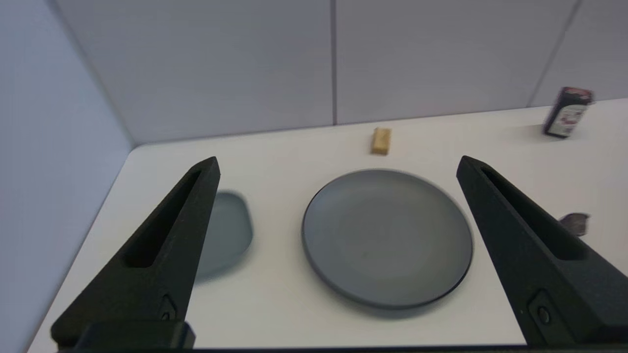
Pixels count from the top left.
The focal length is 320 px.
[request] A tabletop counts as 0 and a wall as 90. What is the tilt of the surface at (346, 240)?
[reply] About 3 deg
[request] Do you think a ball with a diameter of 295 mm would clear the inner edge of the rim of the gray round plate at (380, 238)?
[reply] No
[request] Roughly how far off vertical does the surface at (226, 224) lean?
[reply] About 86 deg
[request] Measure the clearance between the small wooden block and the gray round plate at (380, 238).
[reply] About 65 mm
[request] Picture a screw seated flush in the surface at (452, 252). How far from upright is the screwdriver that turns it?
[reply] About 18 deg
